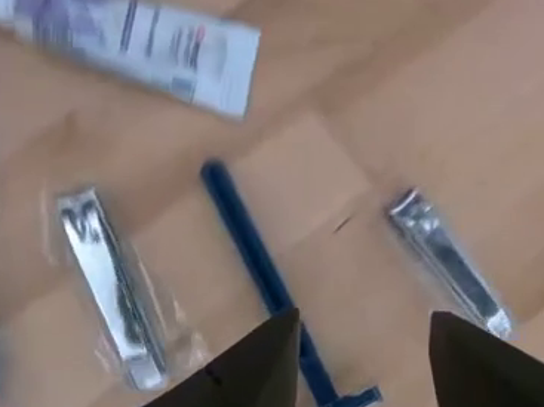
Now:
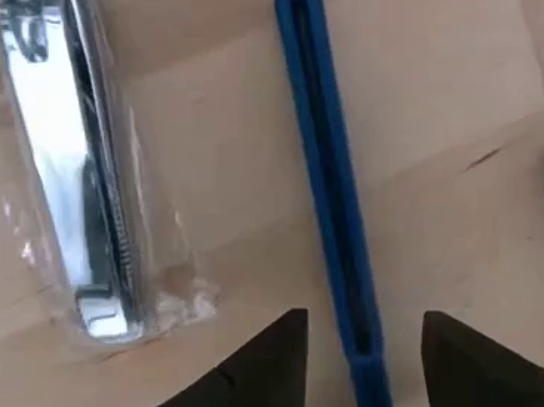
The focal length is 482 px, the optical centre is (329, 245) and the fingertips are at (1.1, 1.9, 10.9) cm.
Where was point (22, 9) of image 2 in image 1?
[76, 216]
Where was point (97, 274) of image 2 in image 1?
[135, 346]
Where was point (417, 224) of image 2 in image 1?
[315, 271]
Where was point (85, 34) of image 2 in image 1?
[105, 219]
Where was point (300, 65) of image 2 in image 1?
[222, 202]
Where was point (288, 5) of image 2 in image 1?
[208, 173]
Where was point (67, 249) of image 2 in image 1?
[116, 336]
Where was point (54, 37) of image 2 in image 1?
[94, 226]
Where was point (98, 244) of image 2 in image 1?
[132, 327]
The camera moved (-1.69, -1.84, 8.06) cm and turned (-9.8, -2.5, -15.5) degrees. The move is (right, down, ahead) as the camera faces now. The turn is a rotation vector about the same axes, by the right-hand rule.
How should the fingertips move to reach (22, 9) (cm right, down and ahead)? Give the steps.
Same point in image 1: (76, 216)
Lens distortion: small
With the camera's turn undone = (76, 216) rotated by (9.8, 2.5, 15.5) degrees = (122, 68)
Shift in x = 122 - 22 = 100 px
Pixels from centre = 122 - 329 = -207 px
Depth = (focal length * move right - pixels from centre * move ahead) / shift = (482 * (-1.69) - (-207) * 8.06) / 100 = (-814.58 - (-1668.42)) / 100 = 853.84 / 100 = 8.5 cm
Right of the camera = (x - centre x) * depth / focal length = (22 - 329) * 8.5 / 482 = -5.4 cm
Down from the camera = (y - centre y) * depth / focal length = (9 - 245) * 8.5 / 482 = -4.2 cm
From the fingertips = (right, down, depth) - fingertips = (-5.4, -4.2, 8.5) - (1.1, 1.9, 10.9) = (-6.5, -6.1, -2.4) cm
Would the fingertips close on that exact spot? no
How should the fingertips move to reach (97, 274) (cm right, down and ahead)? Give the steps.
Same point in image 1: (135, 346)
Lens distortion: small
With the camera's turn undone = (135, 346) rotated by (9.8, 2.5, 15.5) degrees = (153, 211)
Shift in y = 211 - 274 = -63 px
Pixels from centre = 211 - 245 = -34 px
Depth = (focal length * move down - pixels from centre * move ahead) / shift = (482 * (-1.84) - (-34) * 8.06) / (-63) = (-886.88 - (-274.04)) / (-63) = -612.84 / (-63) = 9.7 cm
Right of the camera = (x - centre x) * depth / focal length = (97 - 329) * 9.7 / 482 = -4.7 cm
Down from the camera = (y - centre y) * depth / focal length = (274 - 245) * 9.7 / 482 = 0.6 cm
From the fingertips = (right, down, depth) - fingertips = (-4.7, 0.6, 9.7) - (1.1, 1.9, 10.9) = (-5.8, -1.3, -1.2) cm
Would the fingertips close on that exact spot? no
